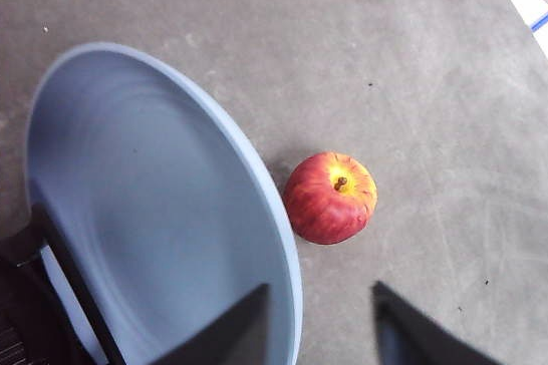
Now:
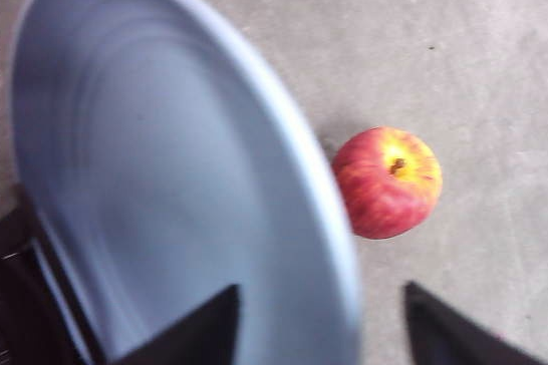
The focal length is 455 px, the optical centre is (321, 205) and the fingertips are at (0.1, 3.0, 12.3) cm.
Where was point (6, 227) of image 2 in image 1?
[20, 240]
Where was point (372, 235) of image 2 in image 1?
[323, 240]
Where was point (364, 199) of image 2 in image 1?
[314, 210]
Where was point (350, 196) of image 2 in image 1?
[302, 208]
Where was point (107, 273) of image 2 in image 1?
[104, 276]
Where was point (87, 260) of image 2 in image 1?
[87, 266]
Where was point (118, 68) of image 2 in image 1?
[115, 116]
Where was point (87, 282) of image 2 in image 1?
[87, 283]
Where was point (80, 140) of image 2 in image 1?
[83, 170]
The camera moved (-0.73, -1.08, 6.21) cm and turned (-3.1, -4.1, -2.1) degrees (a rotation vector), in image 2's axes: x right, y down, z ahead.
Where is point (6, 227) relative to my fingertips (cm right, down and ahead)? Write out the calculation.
Same point in image 1: (20, 240)
Lens distortion: small
Corrected for the turn = (20, 240) rotated by (3.1, 4.1, 2.1) degrees = (65, 204)
Parallax in x = 65 − 6 = 59 px
Pixels from centre = 65 − 321 = -256 px
Depth = (focal length × move right − pixels from centre × move ahead) / parallax = (455 × (-0.73) − (-256) × 6.21) / 59 = (-332.15 − (-1589.76)) / 59 = 1257.61 / 59 = 21.3 cm
Right of the camera = (x − centre x) × depth / focal length = (6 − 321) × 21.3 / 455 = -14.7 cm
Down from the camera = (y − centre y) × depth / focal length = (227 − 205) × 21.3 / 455 = 1.0 cm
Offset = (right, down, depth) − fingertips = (-14.7, 1.0, 21.3) − (0.1, 3.0, 12.3) = (-14.8, -2.0, 9.0) cm
Between the fingers? no
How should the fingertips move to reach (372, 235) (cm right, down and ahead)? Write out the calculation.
Same point in image 1: (323, 240)
Lens distortion: small
Corrected for the turn = (323, 240) rotated by (3.1, 4.1, 2.1) degrees = (355, 216)
Parallax in y = 216 − 235 = -19 px
Pixels from centre = 216 − 205 = 11 px
Depth = (focal length × move down − pixels from centre × move ahead) / parallax = (455 × (-1.08) − 11 × 6.21) / (-19) = (-491.4 − 68.31) / (-19) = -559.71 / (-19) = 29.5 cm
Right of the camera = (x − centre x) × depth / focal length = (372 − 321) × 29.5 / 455 = 3.3 cm
Down from the camera = (y − centre y) × depth / focal length = (235 − 205) × 29.5 / 455 = 1.9 cm
Offset = (right, down, depth) − fingertips = (3.3, 1.9, 29.5) − (0.1, 3.0, 12.3) = (3.2, -1.1, 17.2) cm
Between the fingers? no
